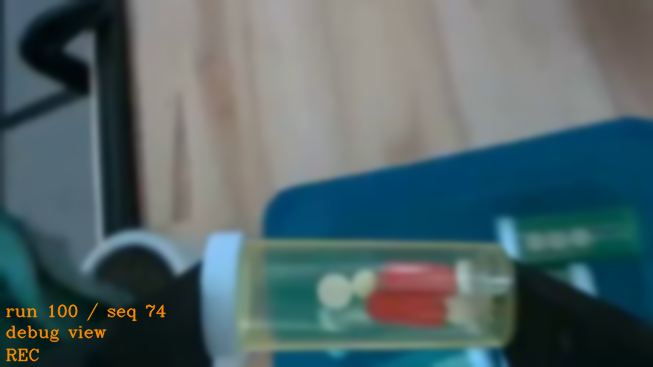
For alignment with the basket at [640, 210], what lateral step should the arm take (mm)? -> 140 mm right
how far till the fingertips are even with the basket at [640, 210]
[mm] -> 109 mm
